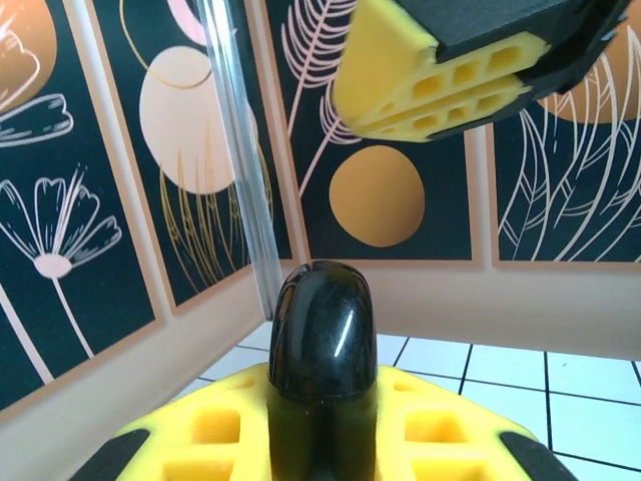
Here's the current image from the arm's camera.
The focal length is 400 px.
At what distance from the camera does pixel (449, 404) appear? Reply in plain English.
Pixel (449, 404) is at a depth of 7.2 cm.
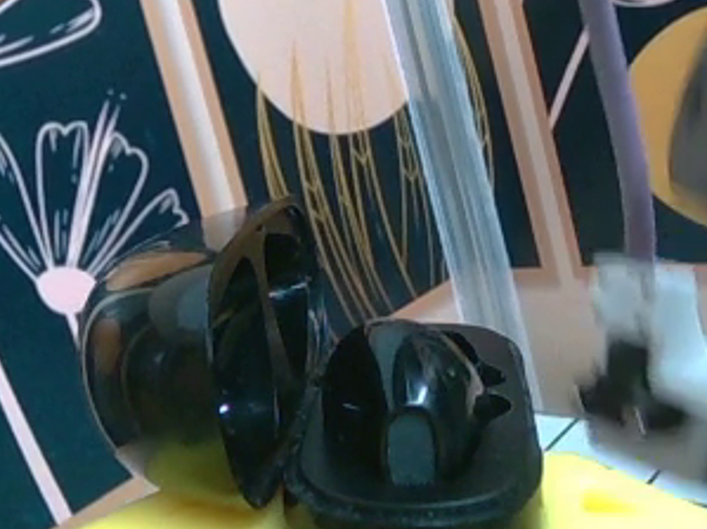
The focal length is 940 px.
At what distance from the camera does pixel (268, 516) appear? Reply in plain English.
Pixel (268, 516) is at a depth of 8.1 cm.
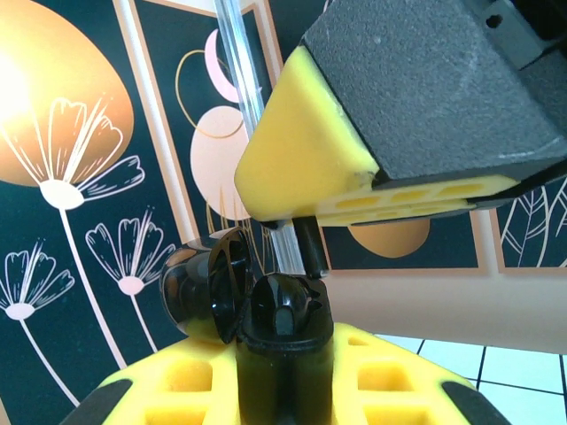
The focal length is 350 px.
At what distance from the camera does pixel (487, 112) appear? Reply in plain English.
Pixel (487, 112) is at a depth of 6.4 cm.
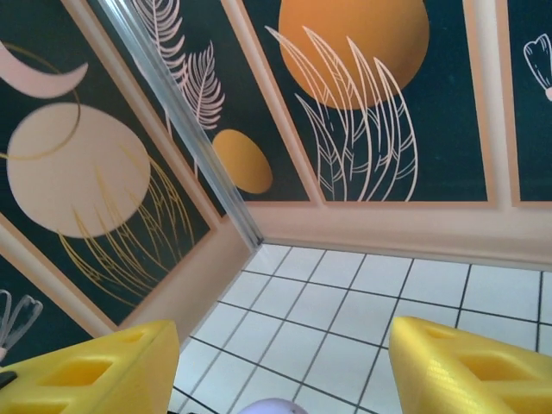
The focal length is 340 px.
At what distance from the camera does pixel (406, 25) appear? Reply in plain English.
Pixel (406, 25) is at a depth of 44.8 cm.
